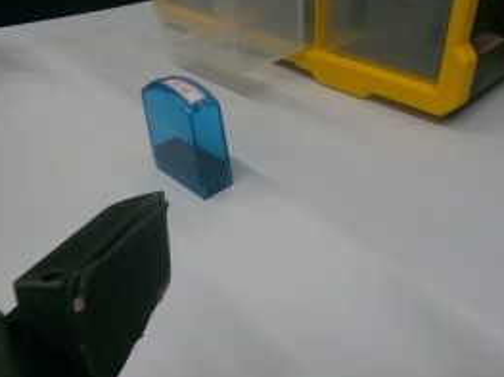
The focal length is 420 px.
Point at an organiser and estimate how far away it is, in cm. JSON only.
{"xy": [395, 20], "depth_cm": 29.7}
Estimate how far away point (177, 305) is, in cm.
17.9
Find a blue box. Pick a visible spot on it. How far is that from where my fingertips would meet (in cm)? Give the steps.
Where the fingertips would meet: at (334, 223), depth ≈ 11.2 cm
Blue box: at (186, 136), depth ≈ 21.6 cm
Forward = object depth - fingertip depth = 21.6 - 11.2 = 10.4 cm
Right of the fingertips ≈ -6.8 cm
Down from the fingertips ≈ -3.7 cm
Total distance = sqrt(forward^2 + right^2 + down^2) = sqrt(10.4^2 + (-6.8)^2 + (-3.7)^2) = 13.0 cm
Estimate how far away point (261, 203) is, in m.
0.234
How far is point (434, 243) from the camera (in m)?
0.208
